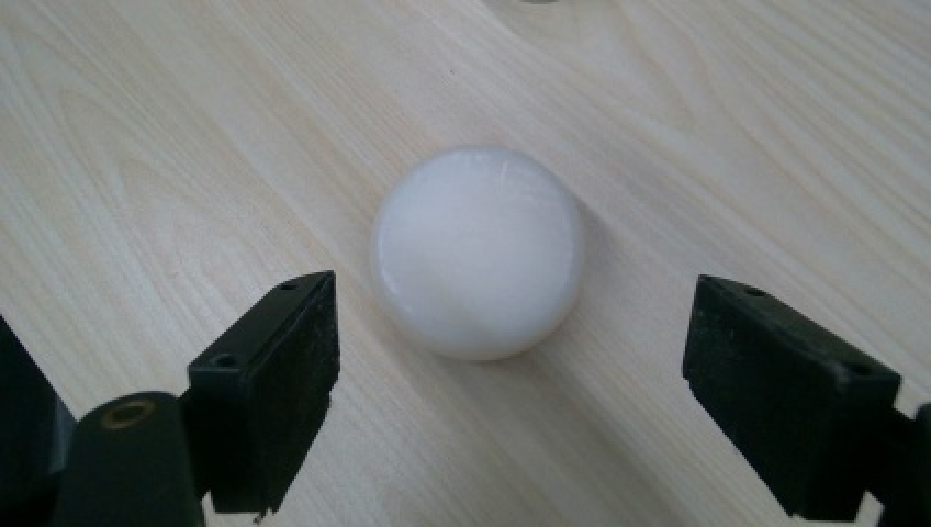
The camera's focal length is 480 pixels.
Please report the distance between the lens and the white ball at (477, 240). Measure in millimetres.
around 139 millimetres

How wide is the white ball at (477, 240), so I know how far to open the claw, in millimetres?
around 62 millimetres

